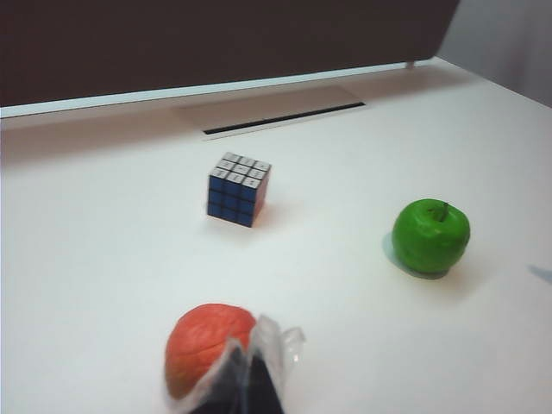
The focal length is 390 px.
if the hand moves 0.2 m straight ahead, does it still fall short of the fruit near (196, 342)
no
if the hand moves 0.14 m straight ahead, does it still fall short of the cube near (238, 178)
yes
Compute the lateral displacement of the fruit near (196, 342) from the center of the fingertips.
Approximately 49 mm left.
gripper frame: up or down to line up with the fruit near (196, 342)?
Shift down.
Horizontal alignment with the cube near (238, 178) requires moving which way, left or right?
Left, as far as I can tell.
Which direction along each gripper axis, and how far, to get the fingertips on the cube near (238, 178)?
The gripper should go 44 mm left, 103 mm down and 330 mm forward.
